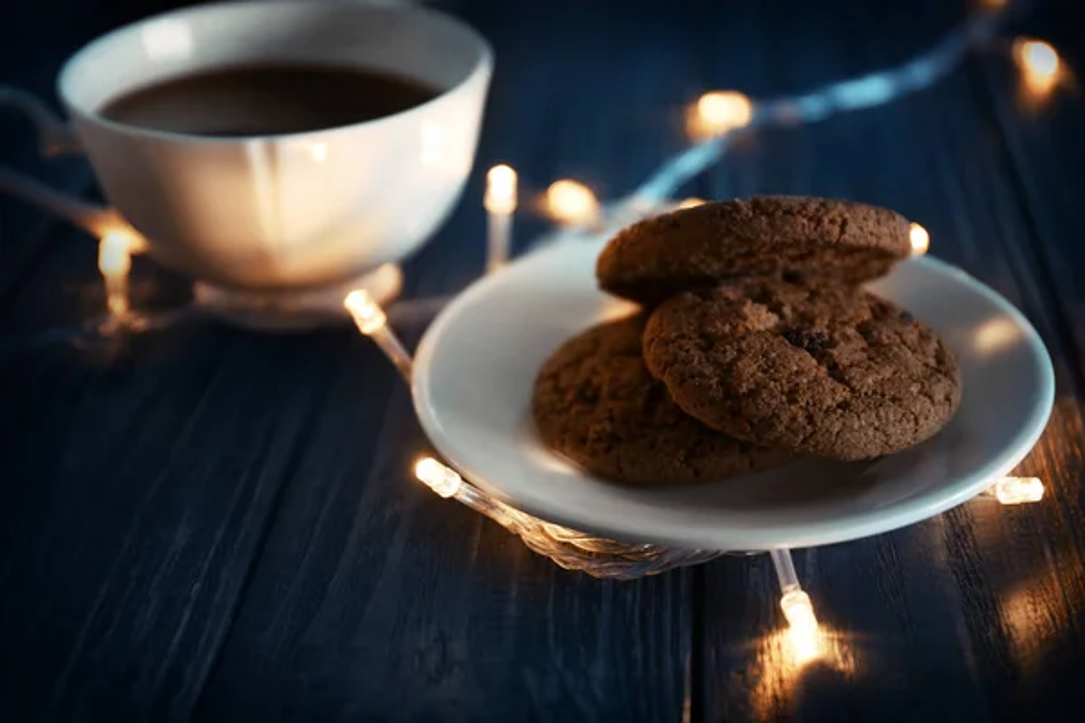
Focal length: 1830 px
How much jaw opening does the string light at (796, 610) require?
0.006 meters
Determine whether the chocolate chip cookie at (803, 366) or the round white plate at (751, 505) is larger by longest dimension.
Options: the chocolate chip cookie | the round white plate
the round white plate
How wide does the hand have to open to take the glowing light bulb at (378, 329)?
0.006 meters
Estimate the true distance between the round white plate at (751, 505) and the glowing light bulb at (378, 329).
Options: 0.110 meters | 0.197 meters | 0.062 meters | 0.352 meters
0.110 meters
